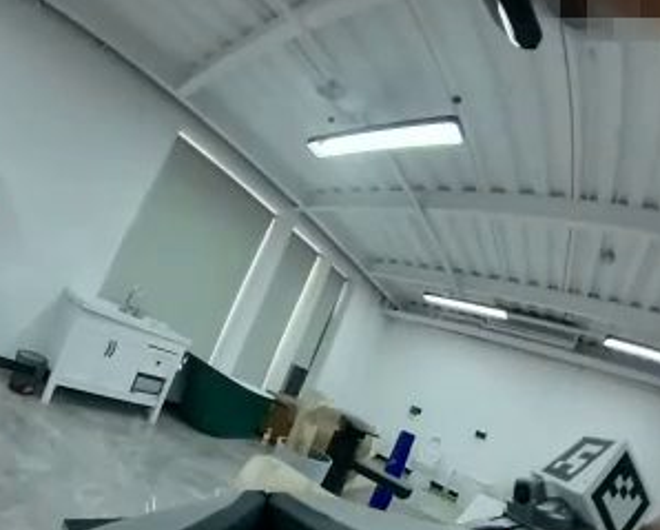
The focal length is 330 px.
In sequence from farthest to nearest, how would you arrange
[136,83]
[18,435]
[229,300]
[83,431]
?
1. [229,300]
2. [136,83]
3. [83,431]
4. [18,435]

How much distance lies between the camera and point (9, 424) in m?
1.229

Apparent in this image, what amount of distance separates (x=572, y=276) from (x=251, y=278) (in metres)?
3.699

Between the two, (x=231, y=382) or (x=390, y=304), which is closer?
(x=231, y=382)

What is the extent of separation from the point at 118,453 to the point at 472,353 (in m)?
5.257

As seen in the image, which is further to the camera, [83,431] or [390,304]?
[390,304]

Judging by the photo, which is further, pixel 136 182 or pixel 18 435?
pixel 136 182

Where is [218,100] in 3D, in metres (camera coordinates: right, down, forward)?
(-1.017, -1.620, 3.040)

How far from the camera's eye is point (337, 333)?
17.378 feet

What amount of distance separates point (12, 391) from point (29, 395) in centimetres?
13.9

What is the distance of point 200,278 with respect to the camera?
3.415m

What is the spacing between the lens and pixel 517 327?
4.904 meters

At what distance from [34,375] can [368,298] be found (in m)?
5.006

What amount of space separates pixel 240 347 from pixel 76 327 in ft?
7.013

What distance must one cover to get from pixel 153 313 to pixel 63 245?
1118mm

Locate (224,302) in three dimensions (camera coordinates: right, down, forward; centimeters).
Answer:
(-121.3, 41.9, 372.3)

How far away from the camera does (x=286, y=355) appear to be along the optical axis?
466.0 cm

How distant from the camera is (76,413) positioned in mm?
1831

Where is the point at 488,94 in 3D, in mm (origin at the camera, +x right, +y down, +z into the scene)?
(1040, -1119, 2093)

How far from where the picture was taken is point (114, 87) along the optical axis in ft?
8.005

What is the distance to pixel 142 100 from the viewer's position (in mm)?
2671

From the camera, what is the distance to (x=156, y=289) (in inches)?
117.79

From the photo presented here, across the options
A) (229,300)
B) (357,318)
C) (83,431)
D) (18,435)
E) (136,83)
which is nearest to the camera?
(18,435)
